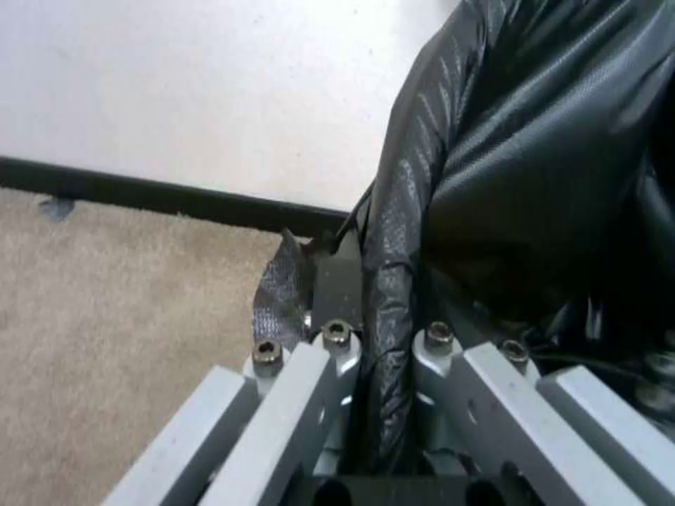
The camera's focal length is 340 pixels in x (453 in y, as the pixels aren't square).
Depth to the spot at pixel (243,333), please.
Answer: around 20.8 inches
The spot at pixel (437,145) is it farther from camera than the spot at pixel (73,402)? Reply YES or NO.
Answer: NO
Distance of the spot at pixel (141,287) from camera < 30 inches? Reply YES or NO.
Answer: YES
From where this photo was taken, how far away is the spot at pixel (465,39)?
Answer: around 5.1 inches
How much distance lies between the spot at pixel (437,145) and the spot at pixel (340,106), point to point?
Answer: around 17.4 inches
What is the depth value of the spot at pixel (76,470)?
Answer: around 15.7 inches
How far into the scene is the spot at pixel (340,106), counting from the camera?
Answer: around 21.2 inches
